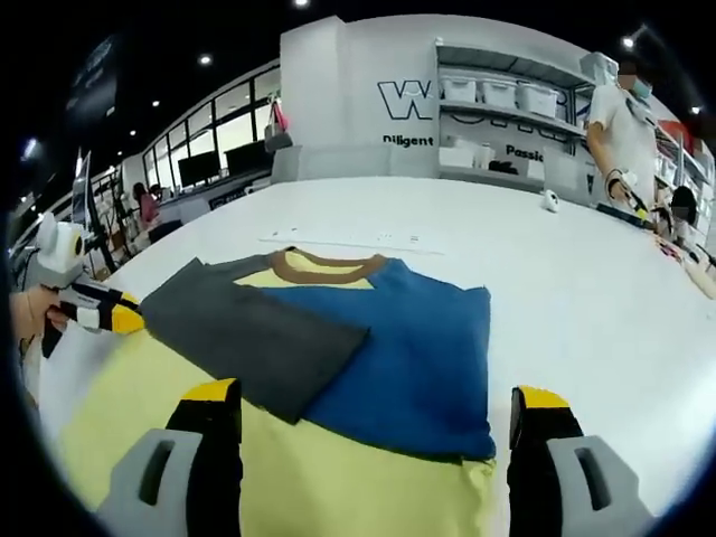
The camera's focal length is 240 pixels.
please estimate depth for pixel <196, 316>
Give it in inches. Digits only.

7.2

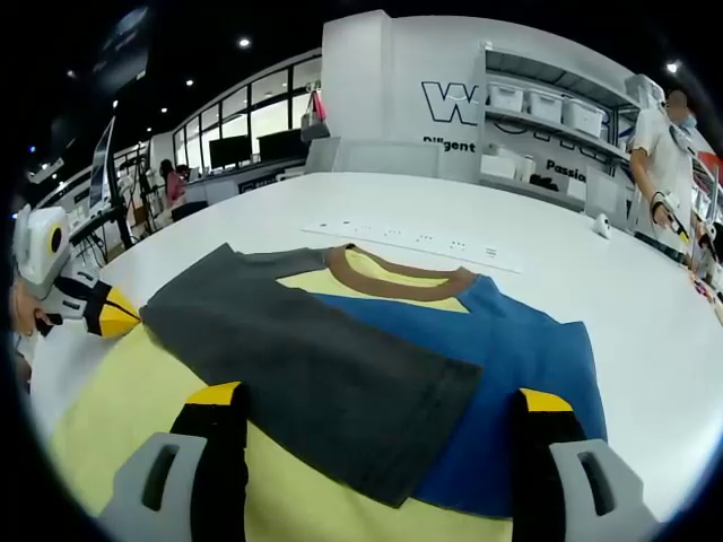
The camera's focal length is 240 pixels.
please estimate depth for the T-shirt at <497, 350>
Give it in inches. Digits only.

5.1

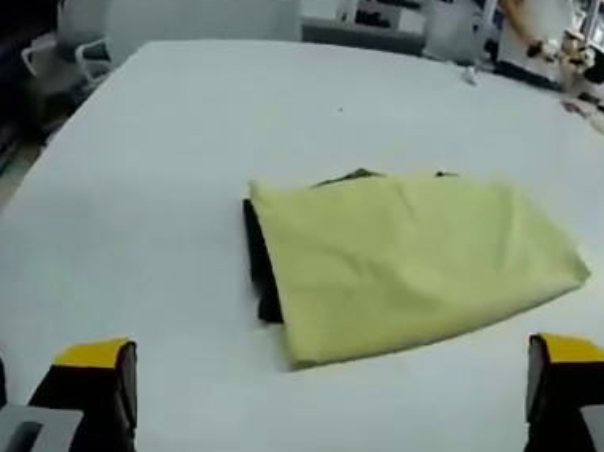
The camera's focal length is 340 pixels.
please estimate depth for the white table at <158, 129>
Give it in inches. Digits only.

17.8

